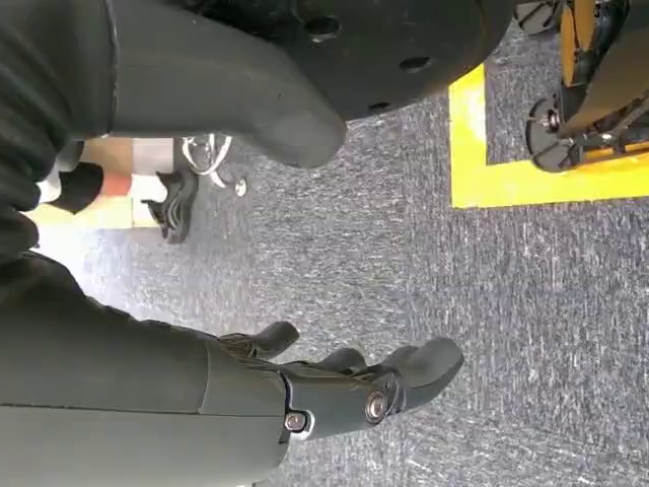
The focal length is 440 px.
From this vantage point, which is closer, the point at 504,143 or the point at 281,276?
the point at 504,143

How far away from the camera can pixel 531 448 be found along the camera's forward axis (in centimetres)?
59.7

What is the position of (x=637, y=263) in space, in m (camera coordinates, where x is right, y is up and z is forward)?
(0.368, -0.023, 0.497)

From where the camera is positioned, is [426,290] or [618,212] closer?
[618,212]

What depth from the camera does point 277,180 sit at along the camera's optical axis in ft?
3.433

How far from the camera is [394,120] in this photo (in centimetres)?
77.6

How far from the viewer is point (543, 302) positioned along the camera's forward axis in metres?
0.582

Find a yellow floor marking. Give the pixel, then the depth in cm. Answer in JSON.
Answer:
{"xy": [601, 172], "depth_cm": 52.6}

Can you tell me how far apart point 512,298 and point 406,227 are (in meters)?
0.221

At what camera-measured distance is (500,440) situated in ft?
2.079

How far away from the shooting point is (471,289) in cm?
66.7

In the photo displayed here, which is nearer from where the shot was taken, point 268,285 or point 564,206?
point 564,206

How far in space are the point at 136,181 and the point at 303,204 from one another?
2.424 ft

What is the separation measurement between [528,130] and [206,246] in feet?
3.221

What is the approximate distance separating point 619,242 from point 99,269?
2.240 m

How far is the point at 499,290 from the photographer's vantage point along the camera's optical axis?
2.067ft

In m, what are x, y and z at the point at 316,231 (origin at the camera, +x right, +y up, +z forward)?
(-0.015, 0.025, 0.942)

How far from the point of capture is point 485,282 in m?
0.647
